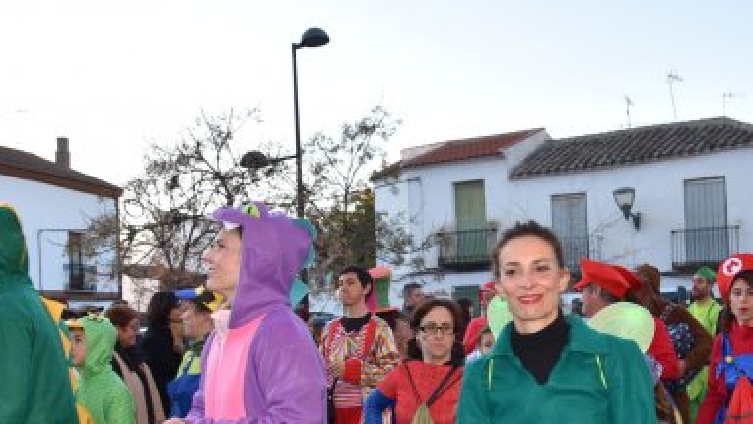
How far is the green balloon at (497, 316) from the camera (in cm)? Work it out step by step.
Edge pixels: (497, 293), (497, 337)
True size ≈ 21.3 cm
Apparent size = 337 - 293 = 44 px
Focal length ≈ 990 px
Depth = focal length · true size / apparent size = 990 · 21.3 / 44 = 479.2 cm
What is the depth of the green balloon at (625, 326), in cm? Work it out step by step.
Edge pixels: (590, 316), (652, 344)
True size ≈ 29.9 cm
Apparent size = √((652 - 590)² + (344 - 316)²) = 68 px
Depth = focal length · true size / apparent size = 990 · 29.9 / 68 = 435.3 cm
